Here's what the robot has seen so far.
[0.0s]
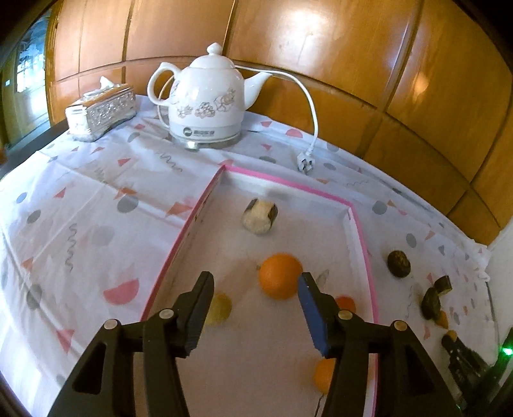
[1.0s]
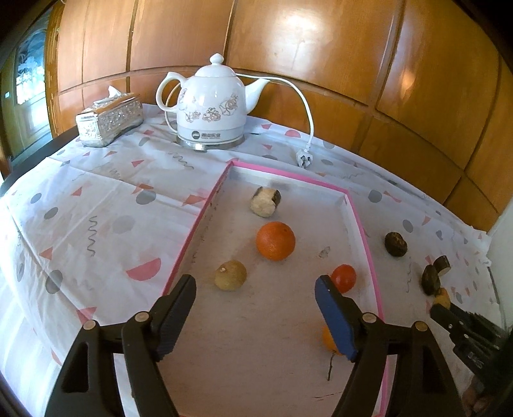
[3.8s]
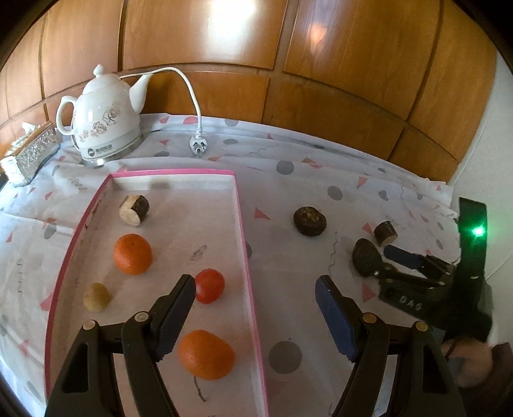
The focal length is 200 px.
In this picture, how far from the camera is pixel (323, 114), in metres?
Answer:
0.398 m.
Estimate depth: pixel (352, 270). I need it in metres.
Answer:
0.220 m.
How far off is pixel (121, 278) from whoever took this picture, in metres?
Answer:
0.157 m.
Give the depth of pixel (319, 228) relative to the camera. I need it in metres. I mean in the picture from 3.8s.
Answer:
0.238 m.
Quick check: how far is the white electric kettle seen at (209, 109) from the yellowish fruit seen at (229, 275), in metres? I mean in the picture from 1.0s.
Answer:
0.293 m.
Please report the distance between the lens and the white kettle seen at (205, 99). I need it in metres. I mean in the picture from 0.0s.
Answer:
0.262 m.
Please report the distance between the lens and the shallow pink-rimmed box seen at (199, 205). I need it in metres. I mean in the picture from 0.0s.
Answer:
0.194 m.
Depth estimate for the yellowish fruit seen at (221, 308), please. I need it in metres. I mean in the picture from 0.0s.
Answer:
0.132 m.
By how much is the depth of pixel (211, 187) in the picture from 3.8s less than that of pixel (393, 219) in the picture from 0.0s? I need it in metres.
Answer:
0.043 m.
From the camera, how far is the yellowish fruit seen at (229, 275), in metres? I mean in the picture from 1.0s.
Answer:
0.157 m.
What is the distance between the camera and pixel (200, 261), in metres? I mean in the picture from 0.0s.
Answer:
0.178 m.
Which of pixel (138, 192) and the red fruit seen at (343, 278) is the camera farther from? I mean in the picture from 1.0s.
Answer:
Pixel (138, 192).
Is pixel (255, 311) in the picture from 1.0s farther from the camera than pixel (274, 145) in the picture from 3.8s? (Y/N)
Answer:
N.
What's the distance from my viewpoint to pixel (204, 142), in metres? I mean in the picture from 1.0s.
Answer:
0.354 m.
